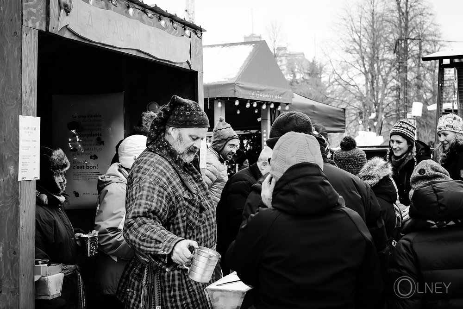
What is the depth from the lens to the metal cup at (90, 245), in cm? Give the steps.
Edge pixels: (88, 234), (88, 257)
Actual size across the view ≈ 17.7 cm
Size in pixels = 257 - 234 = 23 px
Focal length ≈ 450 px
Distance from the camera = focal length · actual size / size in pixels = 450 · 17.7 / 23 = 346.3 cm
